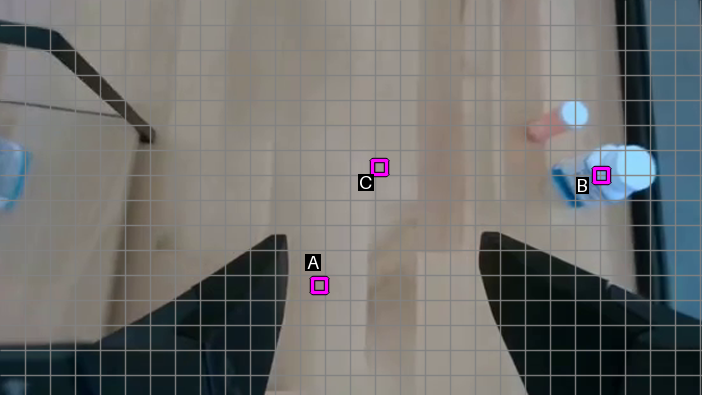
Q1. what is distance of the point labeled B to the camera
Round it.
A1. 15 in.

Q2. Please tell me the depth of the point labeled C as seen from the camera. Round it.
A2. 16 in.

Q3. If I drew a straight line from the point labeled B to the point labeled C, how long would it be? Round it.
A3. 8 in.

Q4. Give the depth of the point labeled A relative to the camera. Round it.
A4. 15 in.

